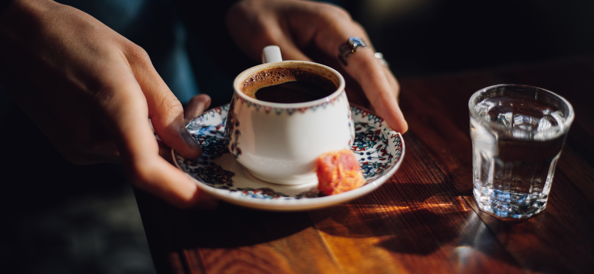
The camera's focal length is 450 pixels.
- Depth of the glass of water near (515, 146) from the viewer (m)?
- roughly 0.219 meters
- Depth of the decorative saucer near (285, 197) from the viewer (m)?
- roughly 0.230 meters
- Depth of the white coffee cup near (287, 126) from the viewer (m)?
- roughly 0.221 meters
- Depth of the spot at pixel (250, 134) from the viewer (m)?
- roughly 0.230 meters
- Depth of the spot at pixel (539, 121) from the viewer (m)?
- roughly 0.247 meters
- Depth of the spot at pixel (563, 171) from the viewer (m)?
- roughly 0.265 meters
